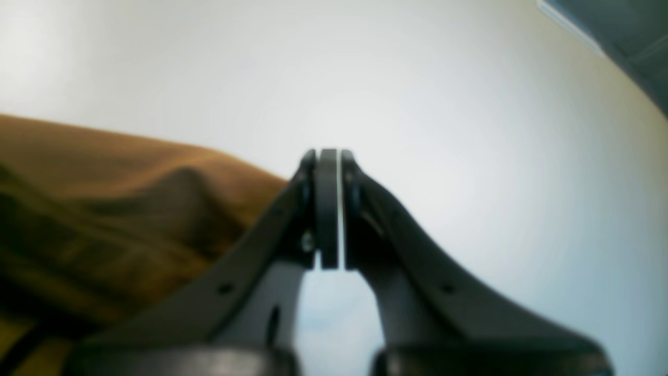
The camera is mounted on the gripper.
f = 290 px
Tell me how far it is between the surface at (x=99, y=83) and the surface at (x=443, y=266). I need it in cm. Tell me briefly.
Roughly 21.4 cm.
Distance of the surface at (x=139, y=104) from the lens? I need it in cm. Tell me briefly.
Close to 17.7 cm.
Depth of the surface at (x=230, y=286) from the viewer? I need it in cm. Tell me briefly.
Approximately 5.8 cm.
what depth is the surface at (x=63, y=91) at
I need it in cm. Tell me briefly.
The depth is 16.2 cm.
